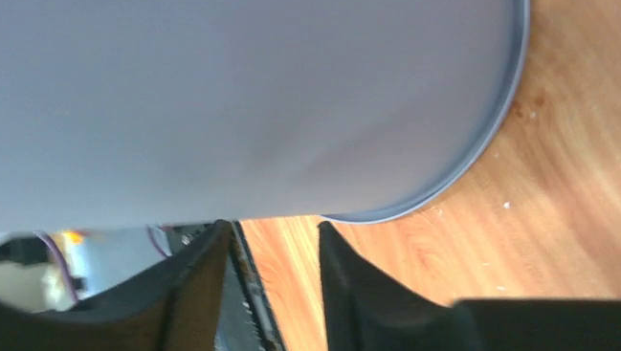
[request] Of pixel 240,301 and pixel 142,139, which lies nearer to the camera?
1. pixel 240,301
2. pixel 142,139
[reply] 2
[request] Find the distance between pixel 170,40 and the camera.
1. 998 millimeters
2. 246 millimeters
3. 495 millimeters
4. 122 millimeters
[reply] 4
[request] In this image, which is closer: pixel 95,35 or pixel 465,146?
1. pixel 465,146
2. pixel 95,35
[reply] 2
[request] Tell me the distance between the camera and pixel 590,130.
1. 105 millimeters
2. 206 millimeters
[reply] 2
[request] the depth at pixel 341,229?
1. 1531 millimeters
2. 321 millimeters
3. 3342 millimeters
4. 701 millimeters
[reply] 2
